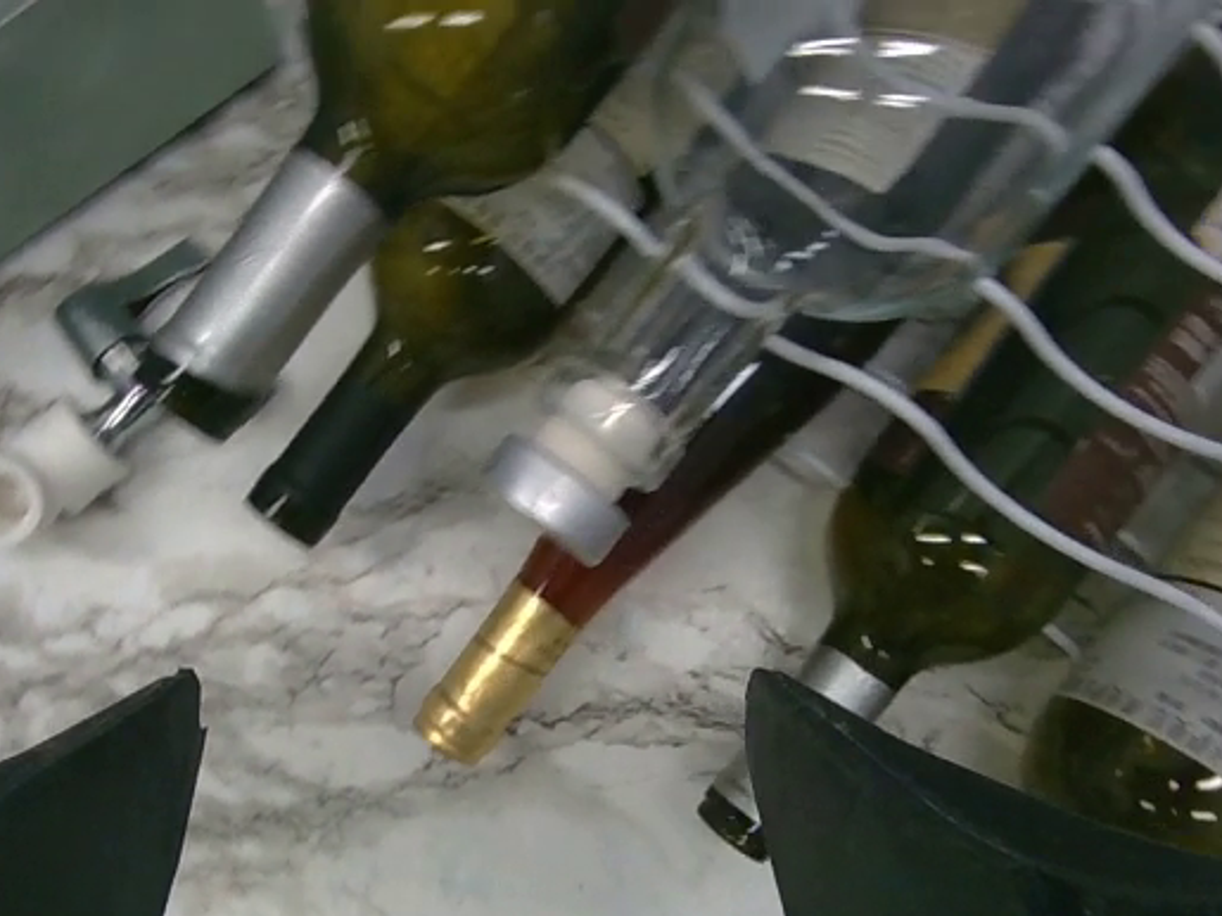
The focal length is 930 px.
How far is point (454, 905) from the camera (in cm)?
35.3
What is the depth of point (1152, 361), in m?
0.254
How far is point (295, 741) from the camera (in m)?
0.367
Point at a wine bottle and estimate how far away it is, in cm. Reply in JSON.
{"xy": [938, 582], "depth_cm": 27.6}
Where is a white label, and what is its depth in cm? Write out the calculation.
Position in the image: (855, 129)
Edges: (802, 64), (938, 132)
Span in pixels = √((938 - 802)² + (132 - 64)²) = 152 px
Real span ≈ 3.0 cm
Depth = focal length × real span / span in pixels = 930 × 3.0 / 152 = 18.4 cm
